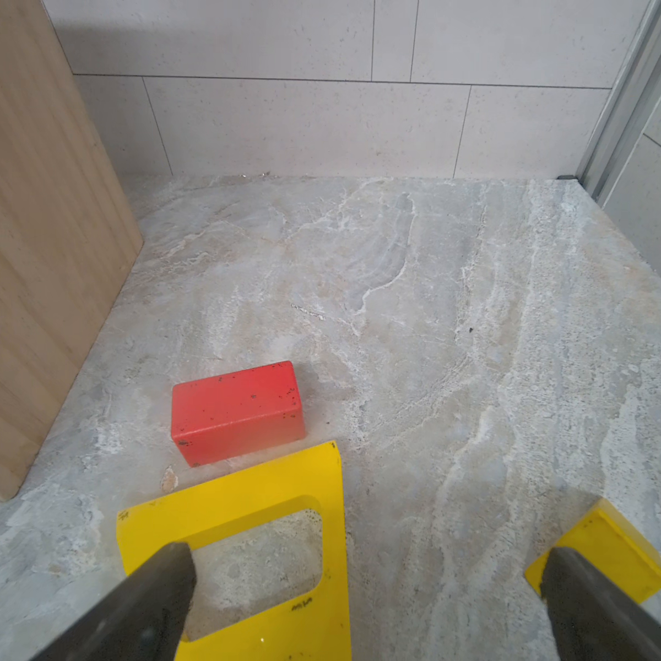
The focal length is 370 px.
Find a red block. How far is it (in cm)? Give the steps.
Location: (237, 414)
Endpoints: (171, 428), (300, 400)
Size in pixels = √((300 - 171)² + (428 - 400)²) = 132 px
Physical size ≈ 5.9 cm
Distance from the camera = focal length × physical size / size in pixels = 370 × 5.9 / 132 = 16.5 cm
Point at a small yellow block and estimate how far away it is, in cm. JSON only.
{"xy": [608, 540], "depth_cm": 14.7}
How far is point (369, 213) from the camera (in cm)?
34.5
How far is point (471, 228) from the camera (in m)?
0.336
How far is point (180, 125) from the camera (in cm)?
36.1
